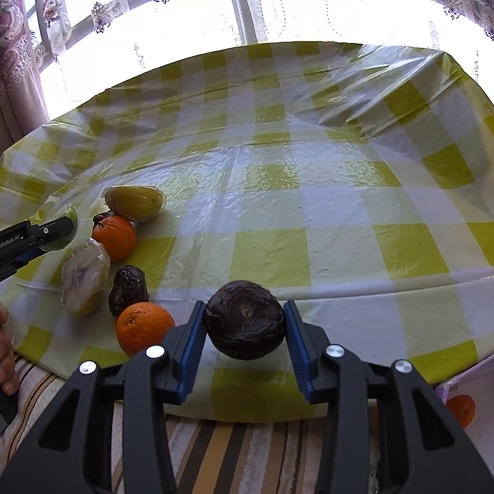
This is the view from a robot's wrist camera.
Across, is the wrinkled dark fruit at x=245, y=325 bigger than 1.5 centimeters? yes
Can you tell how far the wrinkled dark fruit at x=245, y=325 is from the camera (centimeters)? around 10.6 centimeters
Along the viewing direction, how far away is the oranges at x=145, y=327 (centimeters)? around 11.6 centimeters
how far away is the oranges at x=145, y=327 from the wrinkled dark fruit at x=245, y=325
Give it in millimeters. around 57 millimeters
